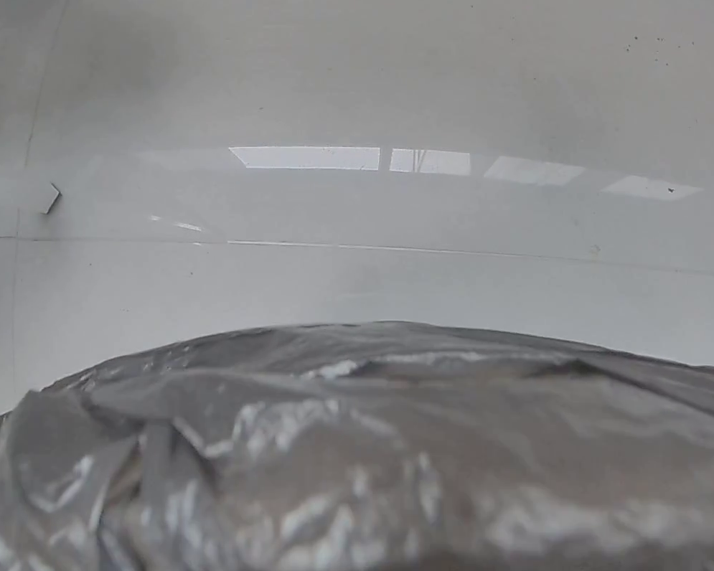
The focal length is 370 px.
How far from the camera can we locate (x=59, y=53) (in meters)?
0.288

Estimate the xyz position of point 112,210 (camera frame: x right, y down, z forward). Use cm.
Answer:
(-21.4, -6.7, 28.2)

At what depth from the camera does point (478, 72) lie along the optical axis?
27.3 centimetres

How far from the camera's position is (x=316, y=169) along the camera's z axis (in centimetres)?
27.6

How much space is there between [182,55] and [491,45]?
0.270 meters

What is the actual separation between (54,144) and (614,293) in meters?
0.526

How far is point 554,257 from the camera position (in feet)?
0.885

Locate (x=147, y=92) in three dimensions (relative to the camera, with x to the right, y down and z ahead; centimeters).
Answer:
(-18.7, -17.8, 28.2)

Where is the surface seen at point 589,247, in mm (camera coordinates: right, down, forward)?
(182, -29, 269)

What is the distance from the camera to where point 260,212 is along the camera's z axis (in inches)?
10.91

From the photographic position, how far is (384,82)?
0.275 meters

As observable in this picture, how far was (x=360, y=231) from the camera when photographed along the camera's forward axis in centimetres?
27.5

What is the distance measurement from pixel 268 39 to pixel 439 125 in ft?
0.540

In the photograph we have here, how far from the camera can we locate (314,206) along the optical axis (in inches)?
10.87

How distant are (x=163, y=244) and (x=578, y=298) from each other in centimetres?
33.3

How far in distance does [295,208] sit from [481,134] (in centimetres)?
15.5

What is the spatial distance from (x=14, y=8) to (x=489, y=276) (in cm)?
65.7

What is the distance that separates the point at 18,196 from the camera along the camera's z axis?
9.23 inches
